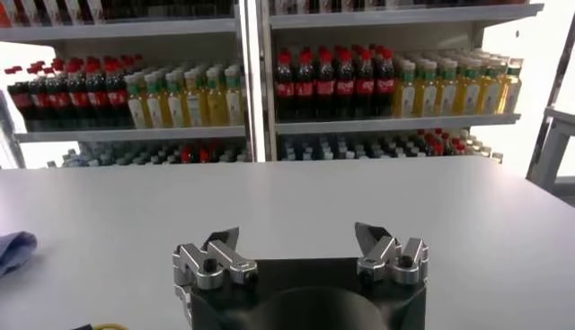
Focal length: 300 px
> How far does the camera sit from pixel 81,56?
1351 millimetres
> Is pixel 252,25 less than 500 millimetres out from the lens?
no
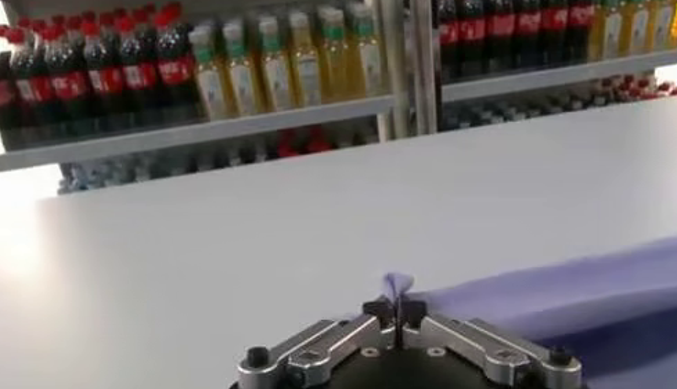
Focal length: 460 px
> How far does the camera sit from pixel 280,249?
368 millimetres
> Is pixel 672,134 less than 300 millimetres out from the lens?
no
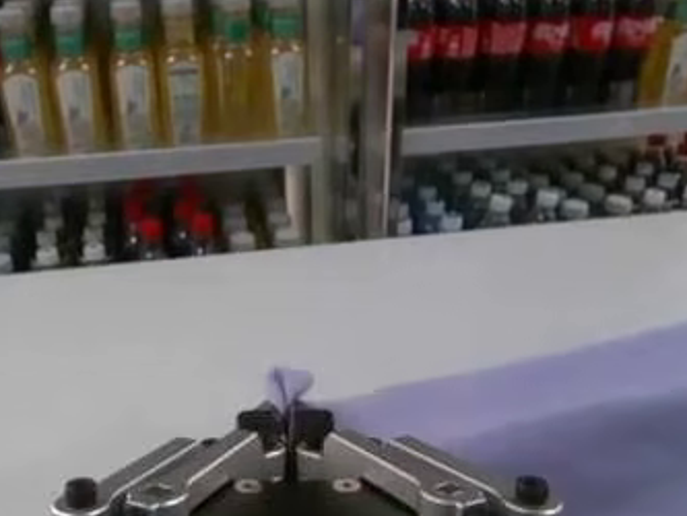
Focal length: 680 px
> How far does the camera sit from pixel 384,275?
430 millimetres
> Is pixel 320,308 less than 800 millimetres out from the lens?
yes
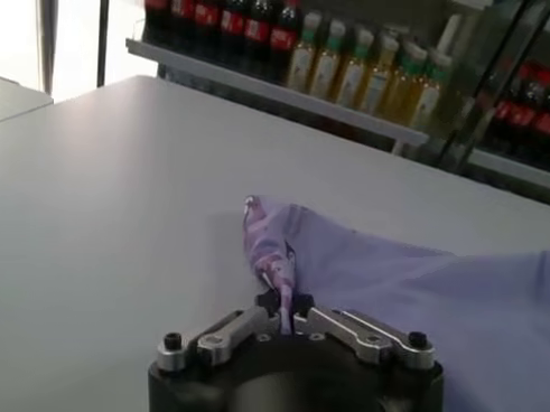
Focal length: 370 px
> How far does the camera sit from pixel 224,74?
1032 millimetres
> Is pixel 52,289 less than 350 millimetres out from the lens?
yes
